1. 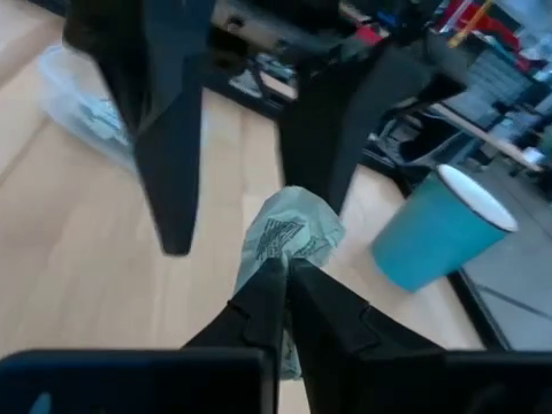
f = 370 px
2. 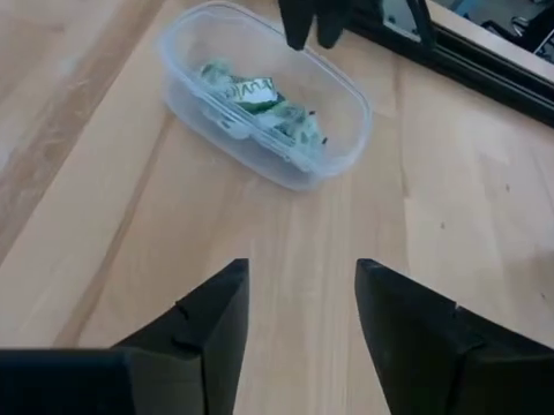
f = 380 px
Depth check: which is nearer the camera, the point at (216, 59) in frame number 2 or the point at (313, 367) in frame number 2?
The point at (313, 367) in frame number 2.

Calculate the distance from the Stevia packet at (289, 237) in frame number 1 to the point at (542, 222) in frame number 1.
229.2 in.

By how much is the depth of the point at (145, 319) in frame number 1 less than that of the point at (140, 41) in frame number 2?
2.1 in.

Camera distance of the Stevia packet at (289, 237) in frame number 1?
4.6 in.

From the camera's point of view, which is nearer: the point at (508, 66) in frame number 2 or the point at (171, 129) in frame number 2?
The point at (171, 129) in frame number 2.

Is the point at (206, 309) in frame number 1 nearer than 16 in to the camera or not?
Yes.

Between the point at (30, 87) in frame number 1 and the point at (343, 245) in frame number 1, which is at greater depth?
The point at (343, 245) in frame number 1.

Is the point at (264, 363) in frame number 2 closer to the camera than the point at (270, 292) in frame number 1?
No.

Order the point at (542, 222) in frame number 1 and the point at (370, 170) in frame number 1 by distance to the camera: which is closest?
The point at (370, 170) in frame number 1.

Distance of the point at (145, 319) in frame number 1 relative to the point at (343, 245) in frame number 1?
9.8 in.

